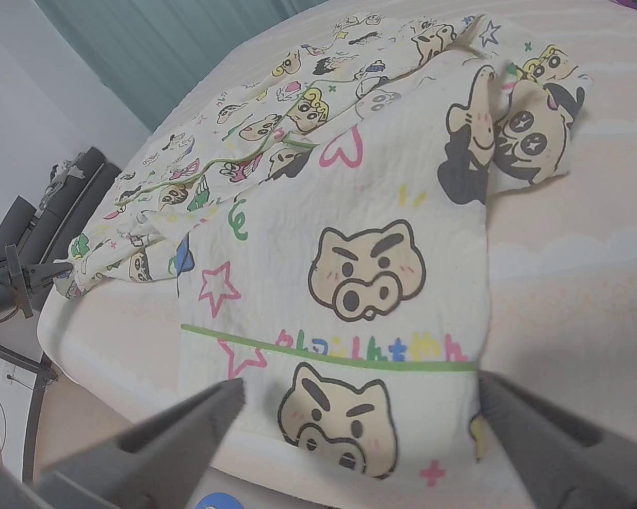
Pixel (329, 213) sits 0.114 metres from the camera.
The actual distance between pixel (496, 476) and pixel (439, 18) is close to 0.442 metres.
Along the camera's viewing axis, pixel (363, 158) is 0.103 metres out.
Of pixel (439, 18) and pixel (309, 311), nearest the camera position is pixel (309, 311).
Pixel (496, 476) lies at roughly 0.054 metres from the camera.
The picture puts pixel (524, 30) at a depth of 0.120 metres.
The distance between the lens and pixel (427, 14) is 0.284 metres.
